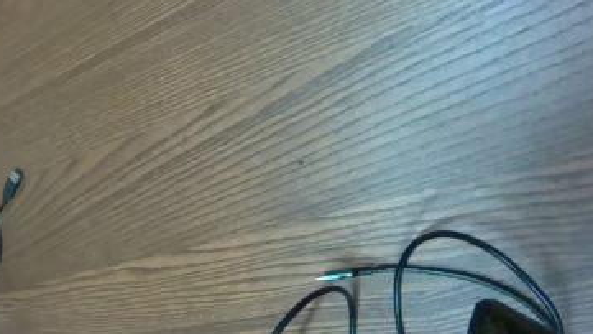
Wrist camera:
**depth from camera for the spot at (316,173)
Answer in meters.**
The depth is 0.450 m.

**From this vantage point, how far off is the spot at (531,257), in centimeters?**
It's 40.4 cm away.

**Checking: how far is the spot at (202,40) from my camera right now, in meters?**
0.472 m.

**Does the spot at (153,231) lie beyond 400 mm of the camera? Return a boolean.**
True

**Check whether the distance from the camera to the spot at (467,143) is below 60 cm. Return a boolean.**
True

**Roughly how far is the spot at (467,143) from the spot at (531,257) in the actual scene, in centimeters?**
Straight line: 8.8 cm.

